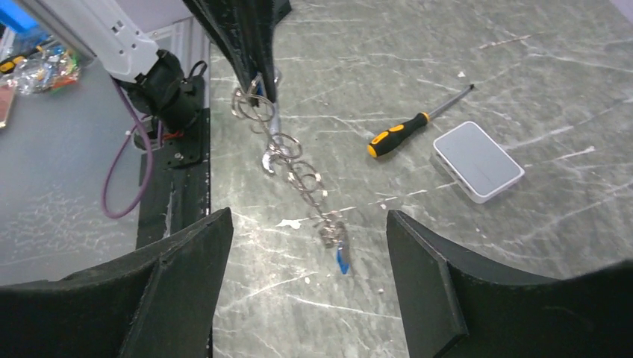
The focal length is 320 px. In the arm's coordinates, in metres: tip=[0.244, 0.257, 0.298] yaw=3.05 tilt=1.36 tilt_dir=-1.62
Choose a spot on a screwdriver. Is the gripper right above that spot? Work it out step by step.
Screwdriver: pixel (392, 137)
Going straight down, the gripper lands at: (361, 300)
Error right in the image: about 0.058 m
Error up in the image: about 0.215 m
Image right, in the arm's axes = (cos(yaw), sin(yaw)) = (cos(3.05), sin(3.05)) = (-0.996, 0.091)
Image up, in the arm's axes = (-sin(yaw), cos(yaw)) = (-0.091, -0.996)
Move = error right * image right + error up * image up = 0.058 * (-0.996, 0.091) + 0.215 * (-0.091, -0.996) = (-0.077, -0.209) m
Goal = tip + move = (0.244, 0.257) + (-0.077, -0.209) = (0.167, 0.048) m
Distance to move = sqrt((-0.077)^2 + (-0.209)^2) = 0.223 m
Lined up (within 0.02 m)? 0.223 >= 0.02, so no
